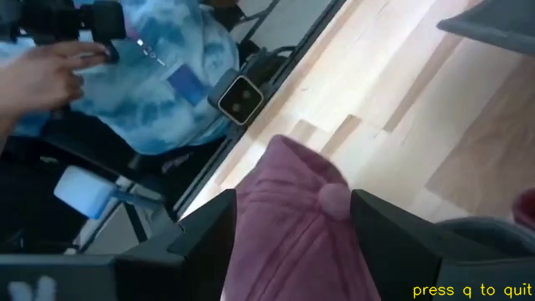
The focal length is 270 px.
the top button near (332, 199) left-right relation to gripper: Right.
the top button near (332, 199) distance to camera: 10.9 cm.
